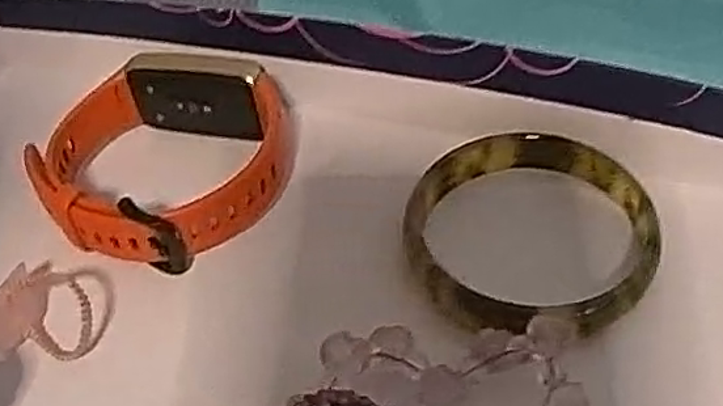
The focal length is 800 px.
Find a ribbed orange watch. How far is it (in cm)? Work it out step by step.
Location: (165, 89)
Endpoints: (68, 239), (272, 79)
Size in pixels = sqrt((272 - 68)**2 + (239 - 79)**2) = 259 px
True size ~ 6.8 cm
Depth = focal length * true size / size in pixels = 800 * 6.8 / 259 = 21.0 cm
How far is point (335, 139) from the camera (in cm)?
22.1
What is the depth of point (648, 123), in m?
0.186
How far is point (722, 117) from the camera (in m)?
0.176
